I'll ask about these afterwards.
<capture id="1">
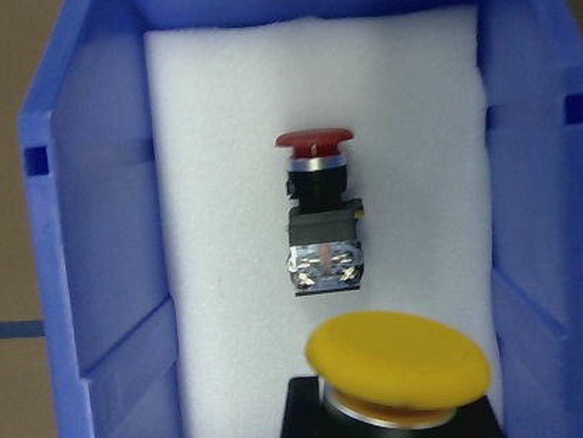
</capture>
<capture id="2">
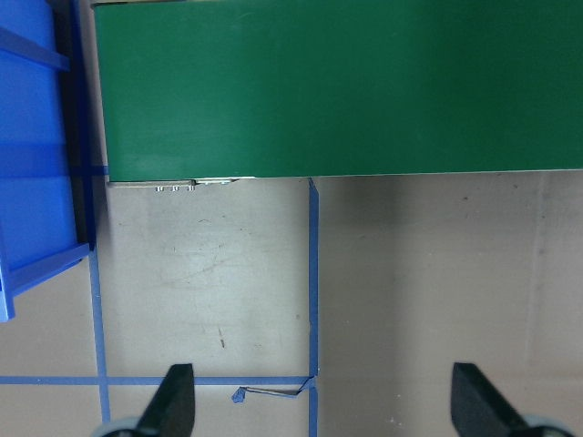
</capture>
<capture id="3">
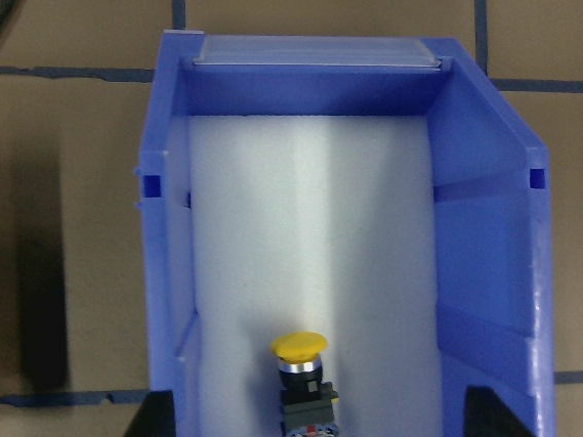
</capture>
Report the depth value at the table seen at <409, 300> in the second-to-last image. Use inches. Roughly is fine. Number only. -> 18
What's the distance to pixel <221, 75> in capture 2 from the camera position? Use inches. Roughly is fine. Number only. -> 14
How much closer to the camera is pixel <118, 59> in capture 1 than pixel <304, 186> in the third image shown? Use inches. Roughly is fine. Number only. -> 2
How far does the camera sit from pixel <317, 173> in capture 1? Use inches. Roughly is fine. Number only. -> 12
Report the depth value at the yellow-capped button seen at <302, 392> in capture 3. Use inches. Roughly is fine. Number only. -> 12
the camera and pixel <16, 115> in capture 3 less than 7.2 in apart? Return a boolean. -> false
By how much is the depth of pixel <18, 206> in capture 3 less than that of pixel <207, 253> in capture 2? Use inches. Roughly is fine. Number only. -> 4
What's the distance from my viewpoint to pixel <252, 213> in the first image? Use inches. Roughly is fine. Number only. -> 13
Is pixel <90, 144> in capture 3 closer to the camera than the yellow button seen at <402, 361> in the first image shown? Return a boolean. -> false
